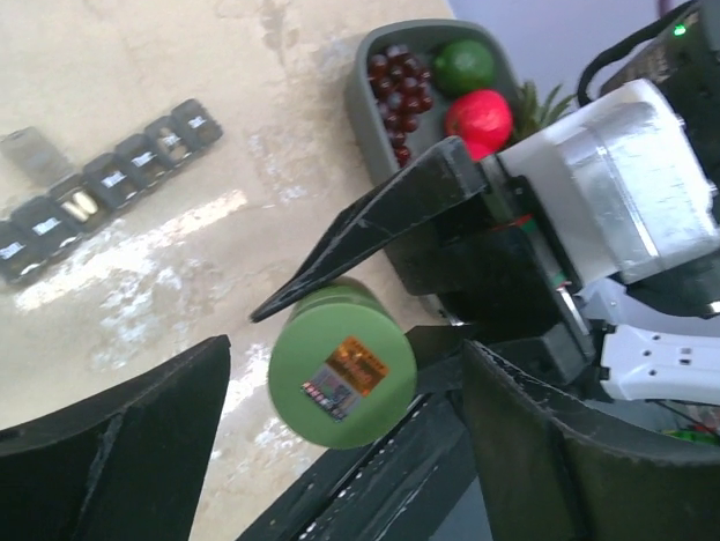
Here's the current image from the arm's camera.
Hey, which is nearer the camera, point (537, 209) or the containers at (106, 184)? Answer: Point (537, 209)
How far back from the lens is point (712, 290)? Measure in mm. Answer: 114 millimetres
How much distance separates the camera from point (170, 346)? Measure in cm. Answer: 37.0 centimetres
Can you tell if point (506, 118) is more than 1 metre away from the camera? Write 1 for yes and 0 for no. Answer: 0
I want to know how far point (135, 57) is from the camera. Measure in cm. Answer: 38.9 centimetres
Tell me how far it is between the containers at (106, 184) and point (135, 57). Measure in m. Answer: 0.128 metres
